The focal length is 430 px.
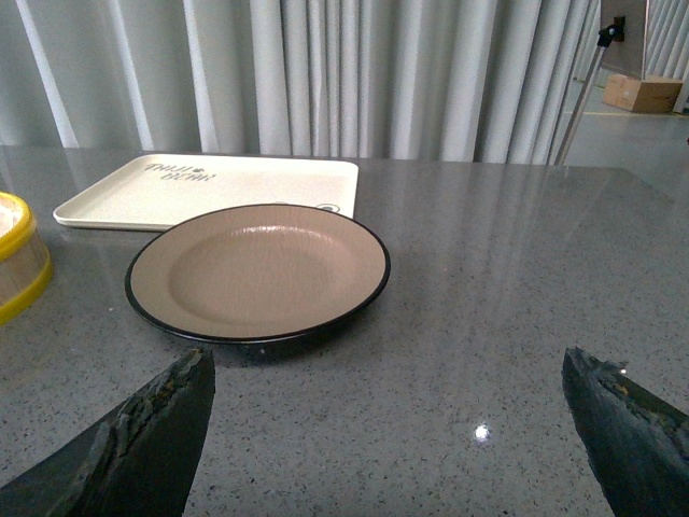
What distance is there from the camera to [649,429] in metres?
0.074

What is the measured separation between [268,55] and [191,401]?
0.708 meters

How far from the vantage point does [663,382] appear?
31.8 centimetres

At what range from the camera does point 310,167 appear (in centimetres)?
70.7

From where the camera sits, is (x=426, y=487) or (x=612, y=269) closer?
(x=426, y=487)

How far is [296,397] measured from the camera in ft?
0.973

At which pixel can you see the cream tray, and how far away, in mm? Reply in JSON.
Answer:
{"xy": [206, 186], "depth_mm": 640}

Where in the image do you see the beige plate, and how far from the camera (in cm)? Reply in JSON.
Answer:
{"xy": [259, 270], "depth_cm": 40.3}

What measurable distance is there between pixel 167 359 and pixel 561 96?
28.47 inches

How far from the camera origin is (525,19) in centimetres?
65.6

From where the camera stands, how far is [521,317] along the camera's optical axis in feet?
1.260

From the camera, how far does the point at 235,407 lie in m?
0.288

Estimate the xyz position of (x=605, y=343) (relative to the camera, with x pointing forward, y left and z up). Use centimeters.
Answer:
(35.6, -21.8, -6.6)

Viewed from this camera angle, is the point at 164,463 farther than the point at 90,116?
No

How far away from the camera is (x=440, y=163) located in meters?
0.772

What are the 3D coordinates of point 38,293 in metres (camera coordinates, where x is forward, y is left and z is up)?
(0.394, 0.285, -0.027)

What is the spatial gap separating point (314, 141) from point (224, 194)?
235mm

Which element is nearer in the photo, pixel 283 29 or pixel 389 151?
pixel 283 29

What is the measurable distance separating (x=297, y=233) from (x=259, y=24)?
417 millimetres
